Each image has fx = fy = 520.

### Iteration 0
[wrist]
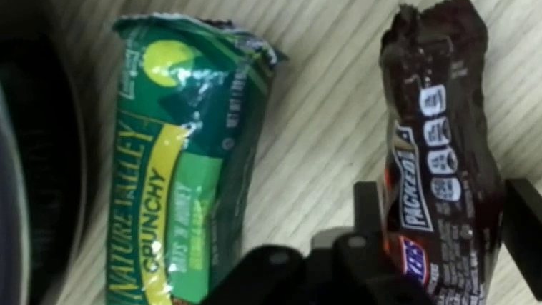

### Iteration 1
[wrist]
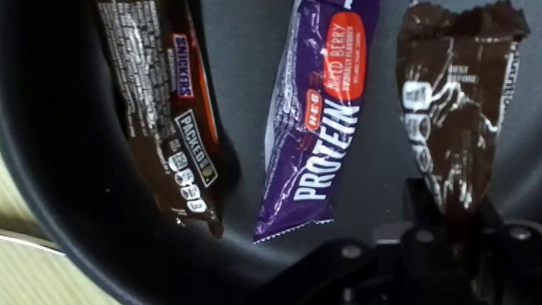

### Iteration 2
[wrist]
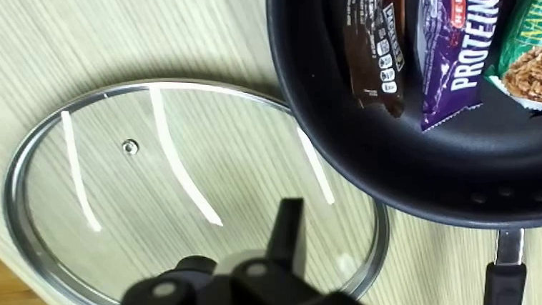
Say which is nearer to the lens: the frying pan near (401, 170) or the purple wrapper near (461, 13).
the purple wrapper
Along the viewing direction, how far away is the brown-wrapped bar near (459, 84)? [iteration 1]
Close to 4.9 inches.
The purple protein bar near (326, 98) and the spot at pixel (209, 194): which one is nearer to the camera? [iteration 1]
The purple protein bar near (326, 98) is nearer the lens.
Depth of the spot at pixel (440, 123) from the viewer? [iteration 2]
About 12.9 inches.
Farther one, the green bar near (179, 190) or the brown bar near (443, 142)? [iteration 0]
It would be the green bar.
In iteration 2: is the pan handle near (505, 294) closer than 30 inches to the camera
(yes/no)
yes
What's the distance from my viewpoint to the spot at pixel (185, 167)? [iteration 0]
It's roughly 6.2 inches from the lens.
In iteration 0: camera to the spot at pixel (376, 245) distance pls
It's 4.9 inches away.
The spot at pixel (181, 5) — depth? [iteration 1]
It's roughly 9.0 inches from the lens.
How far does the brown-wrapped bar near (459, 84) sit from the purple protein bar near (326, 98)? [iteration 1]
Around 3.7 inches, point to point.
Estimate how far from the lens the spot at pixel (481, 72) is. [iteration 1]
4.8 inches or so.
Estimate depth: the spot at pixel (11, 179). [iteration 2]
Around 15.9 inches.
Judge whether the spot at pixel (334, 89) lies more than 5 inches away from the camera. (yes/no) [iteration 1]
yes
